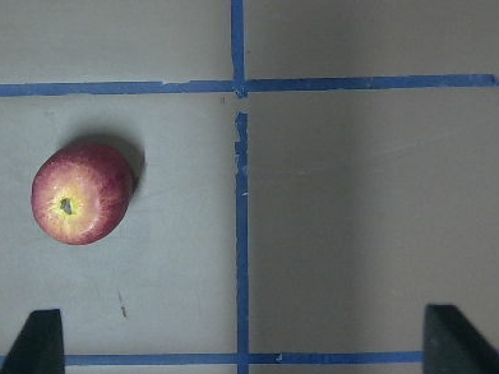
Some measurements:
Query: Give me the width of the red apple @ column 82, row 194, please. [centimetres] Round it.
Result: 8 cm
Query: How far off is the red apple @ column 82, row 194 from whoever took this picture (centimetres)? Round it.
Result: 43 cm
